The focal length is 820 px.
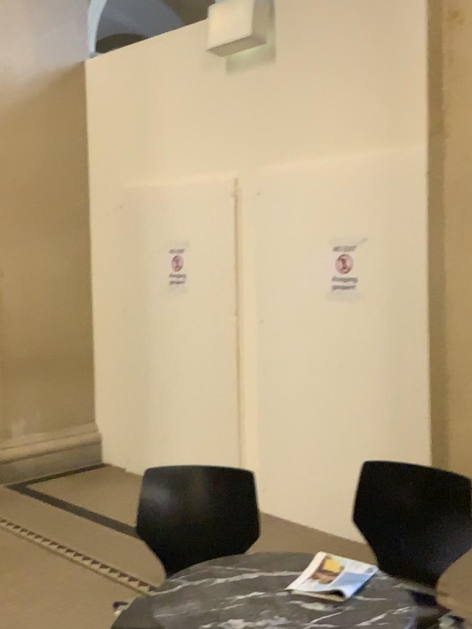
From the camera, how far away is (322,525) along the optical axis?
15.4ft

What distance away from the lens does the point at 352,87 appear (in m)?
4.43

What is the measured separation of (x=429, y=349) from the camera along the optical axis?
3100 mm

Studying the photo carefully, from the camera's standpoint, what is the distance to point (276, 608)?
1.97m

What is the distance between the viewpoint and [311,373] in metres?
4.72

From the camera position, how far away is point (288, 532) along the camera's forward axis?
4619 mm

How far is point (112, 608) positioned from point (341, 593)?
1705 millimetres

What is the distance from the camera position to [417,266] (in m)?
4.21

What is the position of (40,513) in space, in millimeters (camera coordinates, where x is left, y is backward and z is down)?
(1186, -4943, 1208)

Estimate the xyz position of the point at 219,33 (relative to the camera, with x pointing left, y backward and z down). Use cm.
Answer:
(10, -493, -171)

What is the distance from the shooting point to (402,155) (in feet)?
13.8

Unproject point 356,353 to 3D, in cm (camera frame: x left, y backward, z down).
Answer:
(-66, -449, 21)

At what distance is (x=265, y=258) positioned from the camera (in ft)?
16.2
